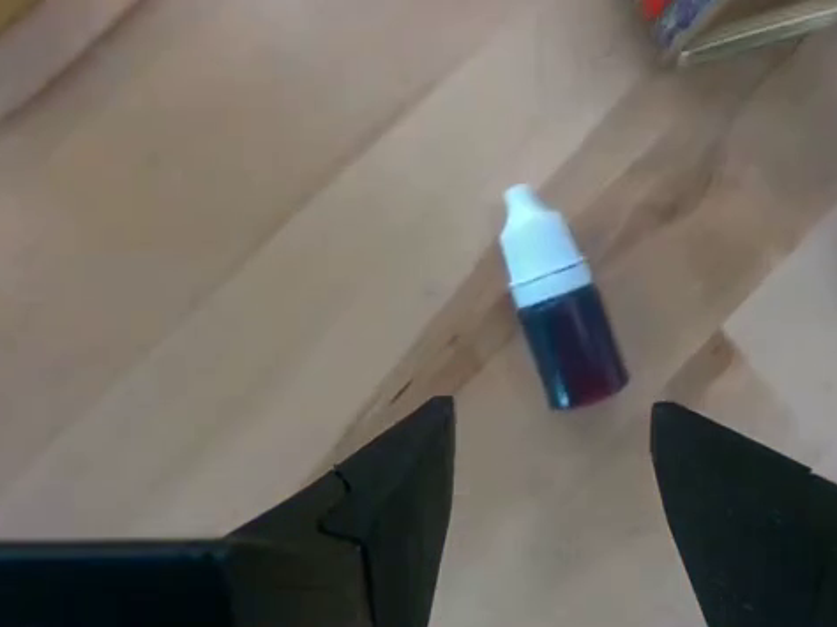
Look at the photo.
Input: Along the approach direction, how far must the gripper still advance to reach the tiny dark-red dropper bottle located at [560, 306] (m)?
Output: 0.018
